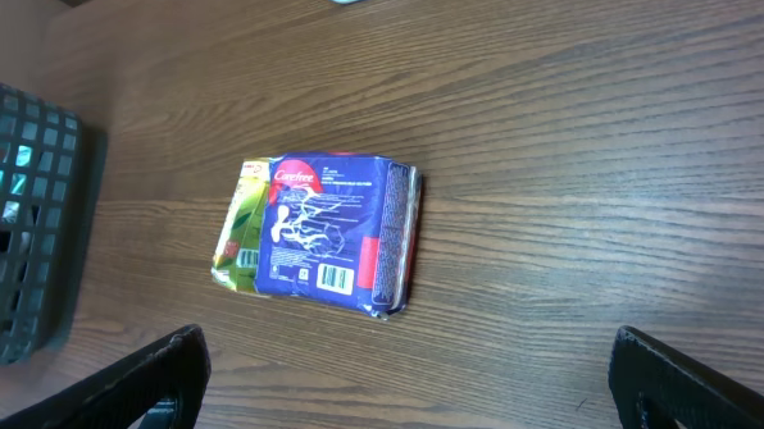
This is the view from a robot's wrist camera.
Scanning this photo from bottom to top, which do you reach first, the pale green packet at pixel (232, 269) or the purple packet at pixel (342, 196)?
the pale green packet
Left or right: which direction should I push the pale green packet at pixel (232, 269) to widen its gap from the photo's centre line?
left
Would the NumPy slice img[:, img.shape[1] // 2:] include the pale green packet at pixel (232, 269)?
no
